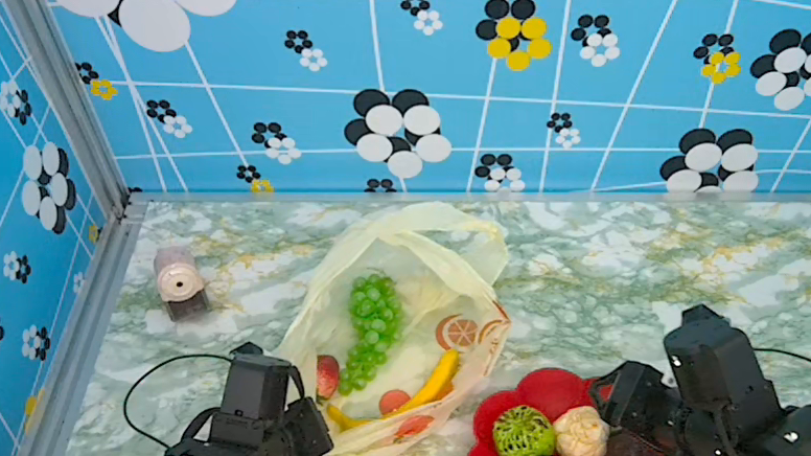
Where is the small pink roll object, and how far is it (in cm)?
(178, 274), 102.2 cm
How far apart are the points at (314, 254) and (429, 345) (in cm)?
23.8
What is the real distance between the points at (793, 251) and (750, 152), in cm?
16.8
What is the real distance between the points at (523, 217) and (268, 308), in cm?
41.4
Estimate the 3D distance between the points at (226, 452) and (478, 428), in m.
0.341
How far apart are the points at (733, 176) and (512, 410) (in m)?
0.592
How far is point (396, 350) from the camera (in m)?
1.046
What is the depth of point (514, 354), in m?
1.046
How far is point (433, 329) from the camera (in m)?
1.065
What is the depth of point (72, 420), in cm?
99.2
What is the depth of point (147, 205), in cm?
121.6
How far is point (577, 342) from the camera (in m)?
1.057
